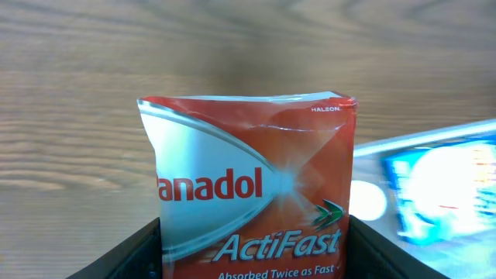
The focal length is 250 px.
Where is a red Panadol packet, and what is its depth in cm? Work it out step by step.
Location: (253, 152)
Edges: (158, 186), (350, 184)
Apparent size = sqrt((350 - 158)^2 + (186 - 184)^2) = 192 px
Real size ≈ 5.8 cm
Depth = focal length * real size / apparent size = 250 * 5.8 / 192 = 7.6 cm
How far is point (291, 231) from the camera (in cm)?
7.7
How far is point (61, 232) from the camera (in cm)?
27.8
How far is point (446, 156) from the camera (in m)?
0.302
